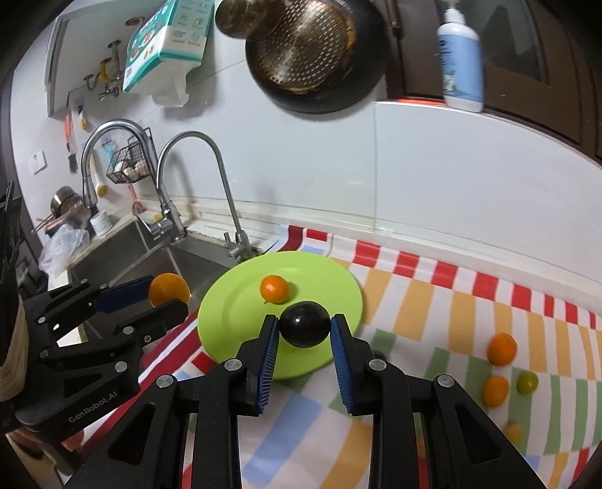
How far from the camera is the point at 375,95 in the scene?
9.88 inches

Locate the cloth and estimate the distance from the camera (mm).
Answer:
[432,323], 260 mm

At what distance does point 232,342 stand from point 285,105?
1.147 ft

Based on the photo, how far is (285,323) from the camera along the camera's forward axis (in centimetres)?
12.0

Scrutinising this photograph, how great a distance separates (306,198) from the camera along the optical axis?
41.3 cm

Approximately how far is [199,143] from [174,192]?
25.9 centimetres

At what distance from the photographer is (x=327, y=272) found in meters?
0.34

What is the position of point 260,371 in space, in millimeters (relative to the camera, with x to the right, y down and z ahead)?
(-16, 42, 78)

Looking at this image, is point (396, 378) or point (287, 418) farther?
point (287, 418)

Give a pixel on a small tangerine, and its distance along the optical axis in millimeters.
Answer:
(274,288), 298 millimeters

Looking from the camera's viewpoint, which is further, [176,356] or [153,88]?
[153,88]

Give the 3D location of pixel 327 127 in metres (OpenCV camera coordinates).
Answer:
(0.035, -0.200, 0.312)

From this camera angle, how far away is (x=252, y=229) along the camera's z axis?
507mm

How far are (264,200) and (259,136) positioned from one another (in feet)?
0.45

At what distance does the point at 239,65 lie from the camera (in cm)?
29.7

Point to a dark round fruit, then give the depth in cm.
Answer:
(304, 328), 11.6 cm

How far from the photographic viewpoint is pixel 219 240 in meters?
0.51

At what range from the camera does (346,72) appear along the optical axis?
0.21m

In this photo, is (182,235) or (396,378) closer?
(396,378)

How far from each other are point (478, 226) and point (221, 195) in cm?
54.3
